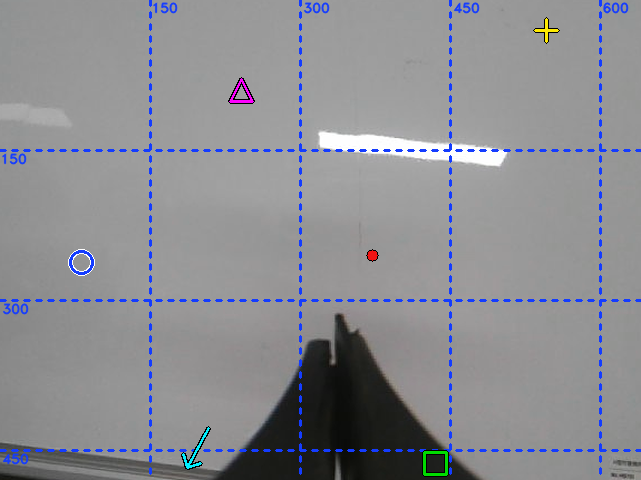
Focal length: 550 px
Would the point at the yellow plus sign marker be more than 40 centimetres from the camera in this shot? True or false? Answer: false
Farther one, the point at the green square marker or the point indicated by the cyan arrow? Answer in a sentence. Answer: Looking at the point at the green square marker and the point indicated by the cyan arrow, the one further back is the point indicated by the cyan arrow.
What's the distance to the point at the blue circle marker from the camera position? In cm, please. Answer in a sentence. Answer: From the viewpoint of this photo, the point at the blue circle marker is 33 centimetres away.
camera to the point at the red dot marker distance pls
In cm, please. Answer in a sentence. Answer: Relative to the camera, the point at the red dot marker sits at a depth of 31 centimetres.
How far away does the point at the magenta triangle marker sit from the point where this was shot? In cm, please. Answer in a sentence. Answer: The point at the magenta triangle marker sits 31 centimetres from the camera.
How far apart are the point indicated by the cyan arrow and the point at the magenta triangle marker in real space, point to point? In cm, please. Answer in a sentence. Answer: The direct distance between the point indicated by the cyan arrow and the point at the magenta triangle marker works out to 23 centimetres.
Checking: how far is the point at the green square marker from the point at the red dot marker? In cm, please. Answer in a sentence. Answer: The distance of the point at the green square marker from the point at the red dot marker is about 24 centimetres.
